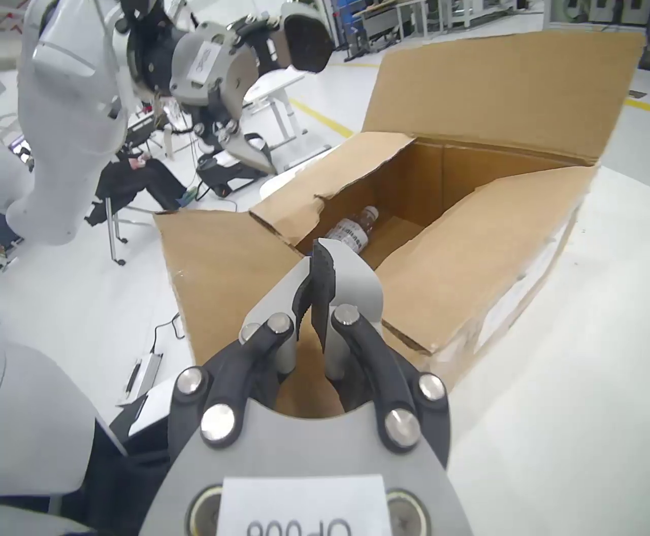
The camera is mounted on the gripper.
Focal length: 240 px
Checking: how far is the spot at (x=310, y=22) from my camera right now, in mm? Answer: Roughly 177 millimeters.
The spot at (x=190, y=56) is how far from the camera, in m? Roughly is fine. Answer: Roughly 0.19 meters.
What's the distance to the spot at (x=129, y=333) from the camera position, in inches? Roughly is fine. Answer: Roughly 60 inches.
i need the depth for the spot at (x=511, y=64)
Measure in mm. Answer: Roughly 234 millimeters.
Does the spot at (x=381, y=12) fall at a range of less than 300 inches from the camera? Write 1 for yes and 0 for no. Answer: 1
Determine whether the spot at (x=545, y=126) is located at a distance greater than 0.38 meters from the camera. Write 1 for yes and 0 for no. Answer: 0
